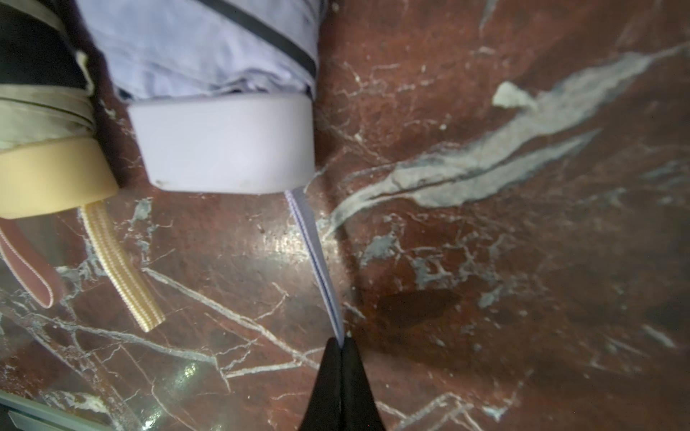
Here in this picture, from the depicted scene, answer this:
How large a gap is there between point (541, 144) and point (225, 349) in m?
0.157

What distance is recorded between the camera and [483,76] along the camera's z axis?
6.6 centimetres

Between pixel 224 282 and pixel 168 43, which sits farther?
pixel 224 282

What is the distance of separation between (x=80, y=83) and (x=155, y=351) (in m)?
0.137

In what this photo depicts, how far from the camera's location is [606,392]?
0.081 metres

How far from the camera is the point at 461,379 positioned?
9.5cm

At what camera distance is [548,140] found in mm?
66

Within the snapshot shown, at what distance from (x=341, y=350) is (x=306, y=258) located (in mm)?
34

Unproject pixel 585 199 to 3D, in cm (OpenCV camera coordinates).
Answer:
(6.9, -0.3, 6.8)

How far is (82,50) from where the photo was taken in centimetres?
9.9

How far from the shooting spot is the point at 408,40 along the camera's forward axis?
0.068 meters

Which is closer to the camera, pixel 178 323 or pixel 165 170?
pixel 165 170

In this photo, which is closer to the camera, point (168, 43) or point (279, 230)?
point (168, 43)

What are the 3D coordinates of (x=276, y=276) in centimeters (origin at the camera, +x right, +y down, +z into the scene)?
(-2.7, 2.6, 10.5)

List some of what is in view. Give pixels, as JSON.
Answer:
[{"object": "lilac umbrella", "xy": [208, 49]}]

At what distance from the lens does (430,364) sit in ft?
0.317

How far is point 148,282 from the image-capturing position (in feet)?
0.426
